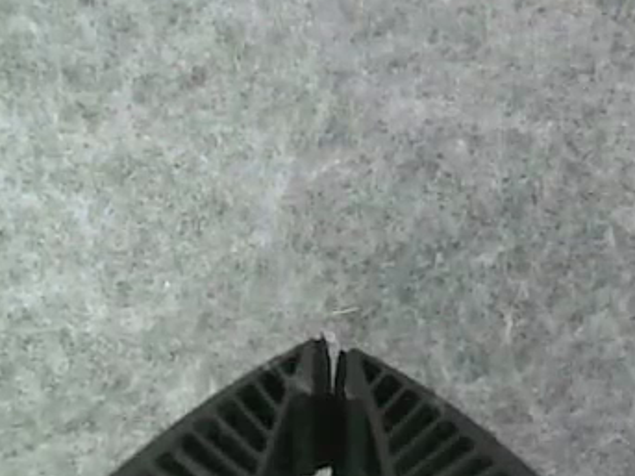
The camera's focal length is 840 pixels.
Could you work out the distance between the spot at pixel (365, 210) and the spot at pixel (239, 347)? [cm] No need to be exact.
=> ~4 centimeters.
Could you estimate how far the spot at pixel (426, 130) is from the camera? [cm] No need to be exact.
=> ~17 centimeters.
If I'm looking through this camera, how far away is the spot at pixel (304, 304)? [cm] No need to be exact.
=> ~16 centimeters.
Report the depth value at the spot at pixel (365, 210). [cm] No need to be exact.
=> ~17 centimeters.
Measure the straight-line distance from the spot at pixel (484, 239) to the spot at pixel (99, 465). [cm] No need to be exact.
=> ~8 centimeters.
